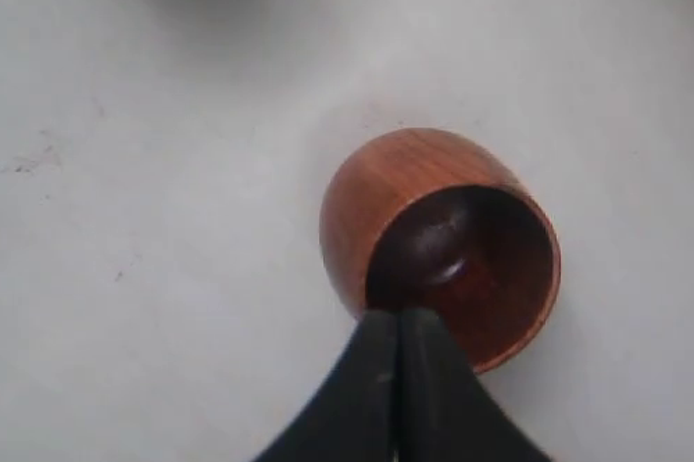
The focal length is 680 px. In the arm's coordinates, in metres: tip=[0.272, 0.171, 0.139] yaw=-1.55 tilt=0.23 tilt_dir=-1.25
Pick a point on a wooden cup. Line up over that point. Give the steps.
Wooden cup: pixel (442, 239)
Going straight down, the gripper lands at: (310, 147)
Offset right in the picture ≈ 0.049 m
Offset up in the picture ≈ -0.034 m
Picture right, in the arm's axes = (cos(yaw), sin(yaw)) = (cos(-1.55), sin(-1.55)) = (0.021, -1.000)
Picture up, in the arm's axes = (-sin(yaw), cos(yaw)) = (1.000, 0.021)
Move = offset right × picture right + offset up × picture up = 0.049 × (0.021, -1.000) + (-0.034) × (1.000, 0.021) = (-0.033, -0.050) m
New position = tip + move = (0.272, 0.171) + (-0.033, -0.050) = (0.239, 0.121) m
Distance to move = √((-0.033)² + (-0.050)²) = 0.060 m
Already lined up (within 0.02 m)? 0.060 ≥ 0.02, so no
